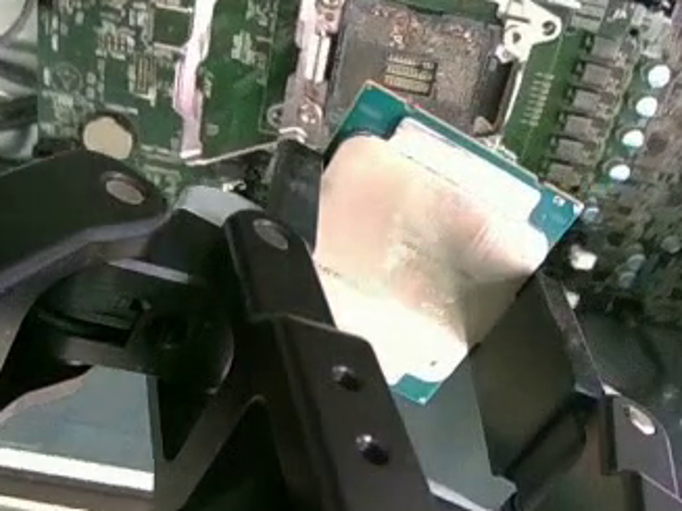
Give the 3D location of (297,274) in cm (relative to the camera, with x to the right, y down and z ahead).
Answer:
(-0.6, 0.2, 10.6)

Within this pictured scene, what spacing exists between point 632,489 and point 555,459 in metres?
0.025

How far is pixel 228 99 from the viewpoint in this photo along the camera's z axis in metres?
0.334

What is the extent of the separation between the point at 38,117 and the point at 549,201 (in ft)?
0.843

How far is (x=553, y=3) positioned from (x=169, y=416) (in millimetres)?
252

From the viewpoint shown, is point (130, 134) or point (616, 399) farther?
point (130, 134)

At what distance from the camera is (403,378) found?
16.2cm

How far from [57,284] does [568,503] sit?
7.1 cm

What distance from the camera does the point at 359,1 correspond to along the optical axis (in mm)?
308

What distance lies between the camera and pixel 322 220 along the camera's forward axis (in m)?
0.145

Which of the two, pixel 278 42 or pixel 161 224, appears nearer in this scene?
pixel 161 224

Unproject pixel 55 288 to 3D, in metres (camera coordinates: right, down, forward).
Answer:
(-0.034, 0.004, 0.099)

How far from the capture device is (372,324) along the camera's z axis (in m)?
0.155

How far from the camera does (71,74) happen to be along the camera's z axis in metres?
0.331

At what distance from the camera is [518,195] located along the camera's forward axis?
0.143 meters

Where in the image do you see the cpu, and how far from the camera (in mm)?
(428, 257), 148 mm

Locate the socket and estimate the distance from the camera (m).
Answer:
(407, 59), 0.320 m

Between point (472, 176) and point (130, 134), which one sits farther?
point (130, 134)

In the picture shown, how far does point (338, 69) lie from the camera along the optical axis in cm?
32.2
